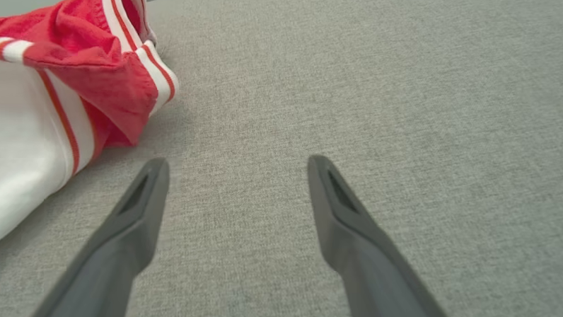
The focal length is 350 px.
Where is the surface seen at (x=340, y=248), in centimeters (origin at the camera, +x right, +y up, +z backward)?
(1.3, -2.1, -8.6)

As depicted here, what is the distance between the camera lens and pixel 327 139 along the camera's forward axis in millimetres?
197

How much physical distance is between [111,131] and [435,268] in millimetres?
175

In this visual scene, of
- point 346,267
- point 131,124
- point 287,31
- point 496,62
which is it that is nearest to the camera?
point 346,267

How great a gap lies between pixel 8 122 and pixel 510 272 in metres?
0.236

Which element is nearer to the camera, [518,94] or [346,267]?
[346,267]

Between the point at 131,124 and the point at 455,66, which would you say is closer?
the point at 131,124

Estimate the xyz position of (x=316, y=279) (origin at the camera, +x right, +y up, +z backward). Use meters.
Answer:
(0.014, -0.050, -0.152)

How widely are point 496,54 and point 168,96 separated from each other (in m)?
0.204

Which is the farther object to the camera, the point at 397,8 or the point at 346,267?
the point at 397,8

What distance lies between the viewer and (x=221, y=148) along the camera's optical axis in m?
0.198

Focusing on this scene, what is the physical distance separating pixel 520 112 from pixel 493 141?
2.9 centimetres

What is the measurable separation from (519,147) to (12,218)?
0.254 m

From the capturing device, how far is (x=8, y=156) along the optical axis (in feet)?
0.525

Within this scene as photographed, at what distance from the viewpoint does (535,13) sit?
0.266m

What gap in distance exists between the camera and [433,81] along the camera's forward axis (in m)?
0.222

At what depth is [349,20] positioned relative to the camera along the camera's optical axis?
0.919 ft

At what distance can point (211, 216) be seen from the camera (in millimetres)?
172

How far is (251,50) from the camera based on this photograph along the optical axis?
0.263 m

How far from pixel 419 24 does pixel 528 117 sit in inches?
4.12

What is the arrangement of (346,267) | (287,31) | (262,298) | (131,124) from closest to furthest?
(346,267)
(262,298)
(131,124)
(287,31)

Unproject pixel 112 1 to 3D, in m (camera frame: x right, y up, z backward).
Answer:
(-0.102, 0.095, -0.193)

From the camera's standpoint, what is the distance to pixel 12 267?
0.159 meters
